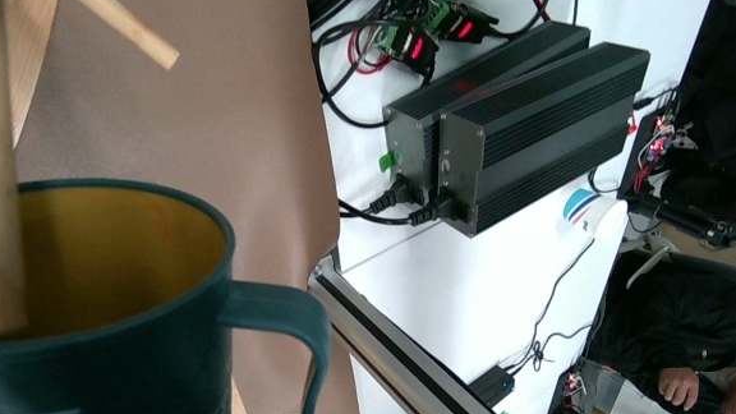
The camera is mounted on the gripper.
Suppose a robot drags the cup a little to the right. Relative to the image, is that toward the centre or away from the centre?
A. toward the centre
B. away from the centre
B
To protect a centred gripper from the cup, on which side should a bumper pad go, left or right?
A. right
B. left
A
